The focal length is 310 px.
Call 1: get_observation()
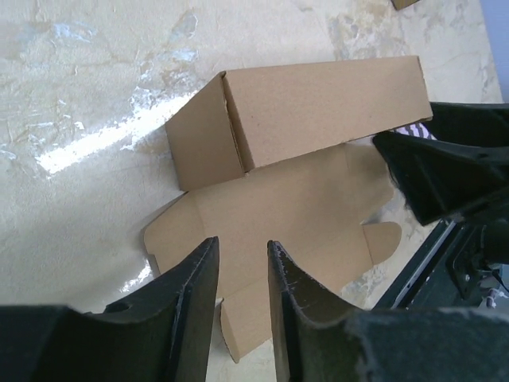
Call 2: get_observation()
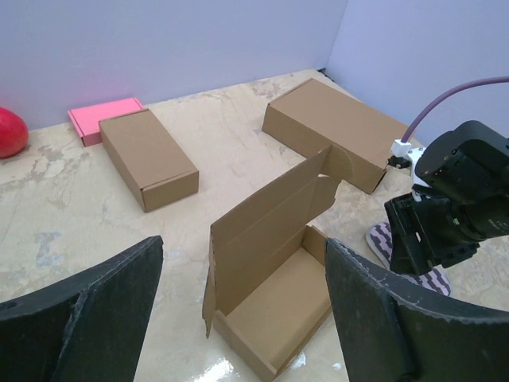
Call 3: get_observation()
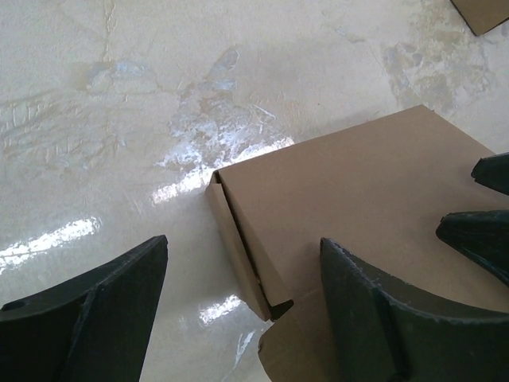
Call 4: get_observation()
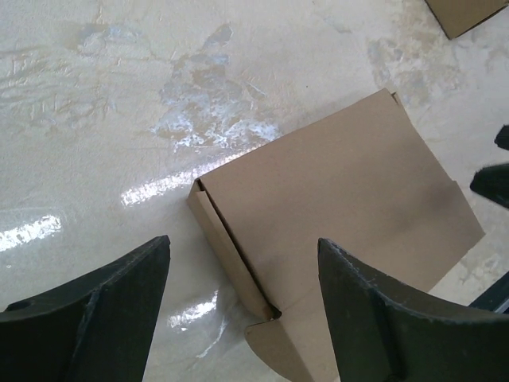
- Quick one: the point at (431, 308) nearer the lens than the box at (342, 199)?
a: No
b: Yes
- b
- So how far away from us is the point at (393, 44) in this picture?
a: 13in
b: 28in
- a
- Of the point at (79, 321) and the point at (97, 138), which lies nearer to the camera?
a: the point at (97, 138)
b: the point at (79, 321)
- b
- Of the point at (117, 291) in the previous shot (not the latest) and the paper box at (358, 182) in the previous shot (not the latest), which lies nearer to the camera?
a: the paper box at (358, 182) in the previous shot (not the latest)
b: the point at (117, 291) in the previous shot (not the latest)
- b
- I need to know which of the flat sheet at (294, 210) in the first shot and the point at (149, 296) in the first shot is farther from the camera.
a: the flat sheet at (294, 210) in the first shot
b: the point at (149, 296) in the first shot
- a
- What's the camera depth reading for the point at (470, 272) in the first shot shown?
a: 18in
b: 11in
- a
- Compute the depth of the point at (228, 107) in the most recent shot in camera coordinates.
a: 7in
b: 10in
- b
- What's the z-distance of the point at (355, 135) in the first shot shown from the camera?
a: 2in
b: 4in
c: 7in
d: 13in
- c
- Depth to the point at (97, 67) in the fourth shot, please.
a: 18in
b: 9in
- b
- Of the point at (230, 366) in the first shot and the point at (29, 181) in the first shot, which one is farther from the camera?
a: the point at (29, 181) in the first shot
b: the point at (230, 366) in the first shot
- b
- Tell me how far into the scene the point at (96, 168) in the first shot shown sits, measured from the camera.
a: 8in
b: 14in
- a
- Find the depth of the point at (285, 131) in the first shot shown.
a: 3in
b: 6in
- b
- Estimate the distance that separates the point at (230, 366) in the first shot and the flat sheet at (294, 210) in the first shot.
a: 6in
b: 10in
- a
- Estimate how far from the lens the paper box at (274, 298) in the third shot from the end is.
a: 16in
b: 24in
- a
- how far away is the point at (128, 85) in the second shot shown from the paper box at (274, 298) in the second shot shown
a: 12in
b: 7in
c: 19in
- c
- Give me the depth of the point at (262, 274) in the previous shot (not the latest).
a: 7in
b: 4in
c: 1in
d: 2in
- a
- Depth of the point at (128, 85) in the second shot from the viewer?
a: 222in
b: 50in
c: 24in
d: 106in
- c
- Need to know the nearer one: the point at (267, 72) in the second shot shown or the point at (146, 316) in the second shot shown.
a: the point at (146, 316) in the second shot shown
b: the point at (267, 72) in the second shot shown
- a
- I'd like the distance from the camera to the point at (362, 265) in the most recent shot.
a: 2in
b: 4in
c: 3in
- b
